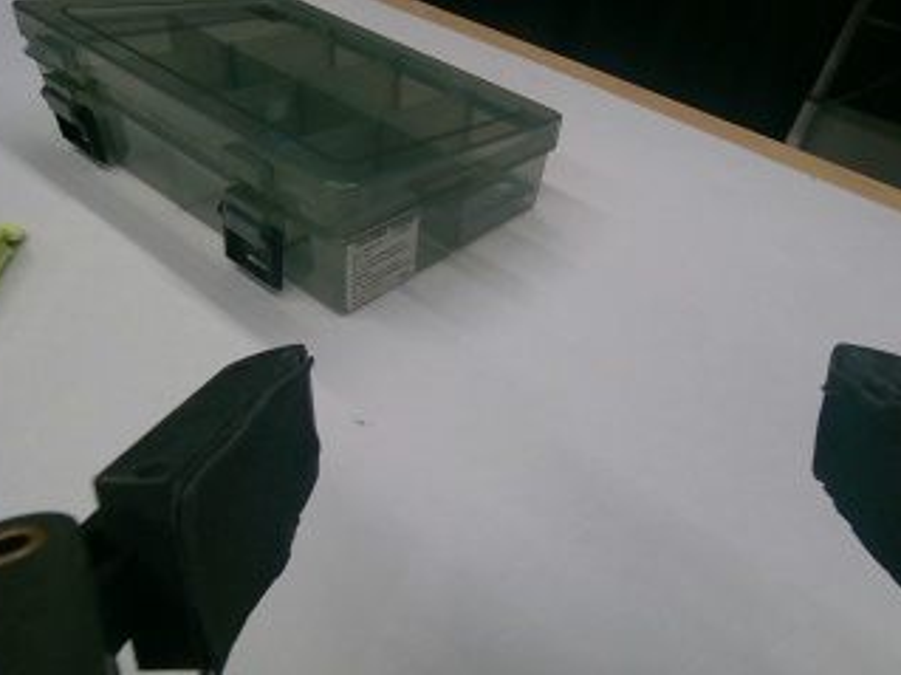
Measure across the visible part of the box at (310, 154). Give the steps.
Physical size: about 21.1 cm
Opposite edges: (19, 30), (487, 230)
Size in the image = sqrt((487 - 19)^2 + (230 - 30)^2) = 509 px
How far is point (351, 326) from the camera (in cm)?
21.7
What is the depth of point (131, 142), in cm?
25.0
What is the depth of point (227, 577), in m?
0.065
